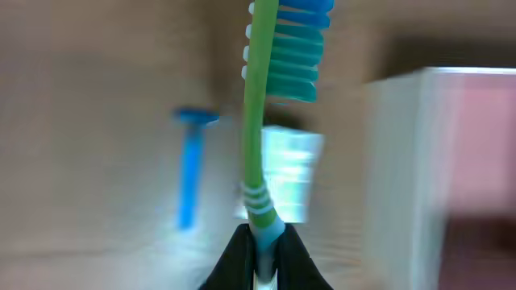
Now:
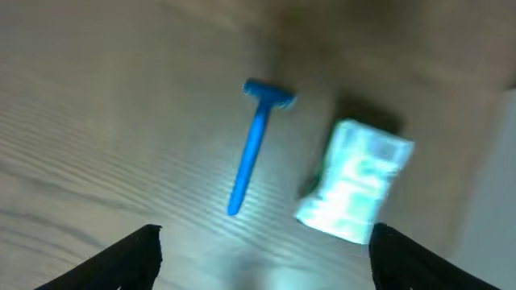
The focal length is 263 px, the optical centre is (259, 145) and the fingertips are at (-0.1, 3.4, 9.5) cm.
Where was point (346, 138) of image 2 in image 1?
[272, 141]
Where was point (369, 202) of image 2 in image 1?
[300, 187]
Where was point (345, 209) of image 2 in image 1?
[282, 198]
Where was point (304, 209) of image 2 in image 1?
[242, 208]
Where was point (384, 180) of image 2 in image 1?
[307, 166]
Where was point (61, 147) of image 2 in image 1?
out of view
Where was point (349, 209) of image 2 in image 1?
[285, 196]
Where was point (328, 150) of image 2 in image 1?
[261, 153]
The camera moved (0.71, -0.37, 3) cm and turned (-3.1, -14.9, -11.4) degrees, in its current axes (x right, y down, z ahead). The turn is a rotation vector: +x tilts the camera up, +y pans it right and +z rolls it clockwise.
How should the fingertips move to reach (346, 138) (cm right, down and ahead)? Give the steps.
Same point in image 1: (272, 141)
Lens distortion: small
With the camera's turn undone = (272, 141) rotated by (3.1, 14.9, 11.4) degrees = (345, 136)
Shift in y = 136 - 138 = -2 px, too small to triangulate
Depth ~ 18.7 cm
Right of the camera = (x - centre x) * depth / focal length = (346 - 259) * 18.7 / 263 = 6.2 cm
Down from the camera = (y - centre y) * depth / focal length = (138 - 145) * 18.7 / 263 = -0.5 cm
From the fingertips = (right, down, depth) - fingertips = (6.2, -0.5, 18.7) - (-0.1, 3.4, 9.5) = (6.3, -3.9, 9.2) cm
Between the fingers? no
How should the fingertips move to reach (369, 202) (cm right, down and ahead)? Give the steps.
Same point in image 1: (300, 187)
Lens distortion: small
With the camera's turn undone = (300, 187) rotated by (3.1, 14.9, 11.4) degrees = (365, 190)
Shift in y = 190 - 202 = -12 px
Pixels from centre = 190 - 145 = 45 px
Depth = (focal length * move down - pixels from centre * move ahead) / shift = (263 * (-0.37) - 45 * 3) / (-12) = (-97.31 - 135) / (-12) = -232.31 / (-12) = 19.4 cm
Right of the camera = (x - centre x) * depth / focal length = (369 - 259) * 19.4 / 263 = 8.1 cm
Down from the camera = (y - centre y) * depth / focal length = (202 - 145) * 19.4 / 263 = 4.2 cm
From the fingertips = (right, down, depth) - fingertips = (8.1, 4.2, 19.4) - (-0.1, 3.4, 9.5) = (8.2, 0.8, 9.9) cm
Between the fingers? no
